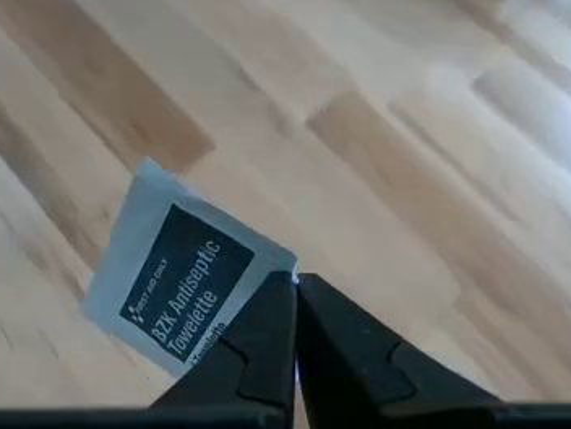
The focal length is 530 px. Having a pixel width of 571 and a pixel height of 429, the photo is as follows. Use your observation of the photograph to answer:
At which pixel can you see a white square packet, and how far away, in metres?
(177,281), 0.118 metres

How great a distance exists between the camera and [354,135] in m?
0.28

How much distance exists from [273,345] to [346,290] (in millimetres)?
181

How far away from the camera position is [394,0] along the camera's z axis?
0.33m

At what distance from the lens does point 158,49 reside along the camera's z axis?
0.947ft

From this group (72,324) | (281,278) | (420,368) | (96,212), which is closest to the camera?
(420,368)

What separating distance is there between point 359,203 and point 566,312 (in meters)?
0.11

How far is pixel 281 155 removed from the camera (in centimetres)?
27.4

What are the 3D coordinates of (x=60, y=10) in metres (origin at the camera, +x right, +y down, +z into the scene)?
(-0.129, -0.117, 0.290)

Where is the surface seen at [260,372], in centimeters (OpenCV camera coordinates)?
(-0.3, 1.9, 6.5)

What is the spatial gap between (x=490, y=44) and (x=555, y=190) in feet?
0.32

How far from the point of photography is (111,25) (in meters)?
0.29

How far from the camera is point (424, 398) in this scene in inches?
2.36

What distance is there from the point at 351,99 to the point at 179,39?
10.3 cm

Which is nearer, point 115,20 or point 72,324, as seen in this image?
point 72,324

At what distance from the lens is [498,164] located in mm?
289

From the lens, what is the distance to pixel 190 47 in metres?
0.29

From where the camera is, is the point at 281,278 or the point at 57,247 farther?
the point at 57,247
